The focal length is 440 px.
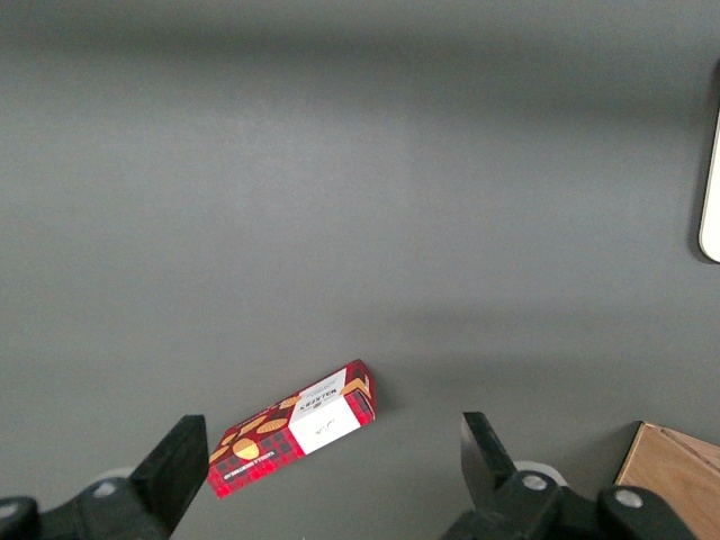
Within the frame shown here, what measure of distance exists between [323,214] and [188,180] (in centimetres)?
17.4

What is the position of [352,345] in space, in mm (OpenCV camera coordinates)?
(-14, 92, 575)

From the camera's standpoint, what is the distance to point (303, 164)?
53.9 cm

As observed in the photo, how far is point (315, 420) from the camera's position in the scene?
47.8 centimetres

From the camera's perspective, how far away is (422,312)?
1.861 ft

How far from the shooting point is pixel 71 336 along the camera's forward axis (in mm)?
575

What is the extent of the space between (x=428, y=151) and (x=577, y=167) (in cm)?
18.7

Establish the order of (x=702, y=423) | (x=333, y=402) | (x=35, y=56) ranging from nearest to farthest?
(x=333, y=402)
(x=35, y=56)
(x=702, y=423)

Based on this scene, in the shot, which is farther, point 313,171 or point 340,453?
point 340,453

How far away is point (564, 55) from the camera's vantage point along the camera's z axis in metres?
0.517

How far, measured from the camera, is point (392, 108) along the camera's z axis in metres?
0.528

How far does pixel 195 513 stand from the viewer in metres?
0.627

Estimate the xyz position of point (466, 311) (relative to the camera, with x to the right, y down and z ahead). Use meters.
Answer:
(0.134, 0.046, 0.566)

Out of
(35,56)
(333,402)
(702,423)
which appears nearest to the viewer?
(333,402)

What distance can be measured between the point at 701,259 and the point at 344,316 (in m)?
0.466

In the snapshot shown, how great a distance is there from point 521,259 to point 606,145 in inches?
6.79

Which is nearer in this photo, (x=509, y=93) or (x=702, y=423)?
(x=509, y=93)

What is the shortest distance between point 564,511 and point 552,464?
2.017 feet

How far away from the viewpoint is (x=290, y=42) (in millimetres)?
518

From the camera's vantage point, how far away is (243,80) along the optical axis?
52.5 cm

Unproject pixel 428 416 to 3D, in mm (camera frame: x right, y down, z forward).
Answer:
(88, 190, 588)

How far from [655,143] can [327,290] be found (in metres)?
0.447
